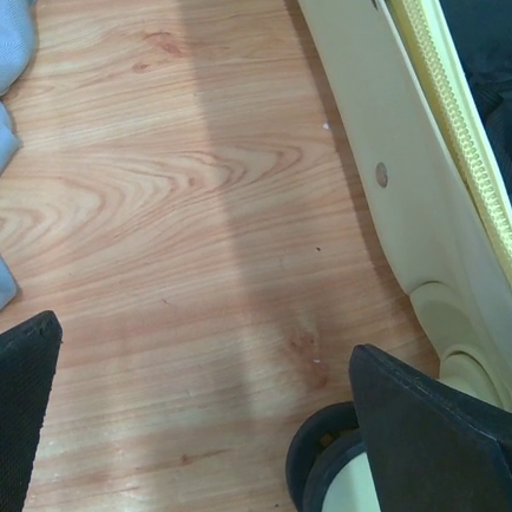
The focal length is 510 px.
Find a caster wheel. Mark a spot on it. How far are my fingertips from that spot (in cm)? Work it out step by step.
Where the fingertips would meet: pixel (202, 347), depth ≈ 14.9 cm
Caster wheel: pixel (333, 420), depth ≈ 19.4 cm
Ahead = object depth − fingertip depth = 19.4 − 14.9 = 4.5 cm
Right of the fingertips ≈ 5.0 cm
Down from the fingertips ≈ 3.4 cm
Distance = √(ahead² + right² + down²) = √(4.5² + 5.0² + 3.4²) = 7.5 cm
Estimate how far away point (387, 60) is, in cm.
14.9
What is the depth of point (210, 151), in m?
0.25
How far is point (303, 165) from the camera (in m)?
0.25
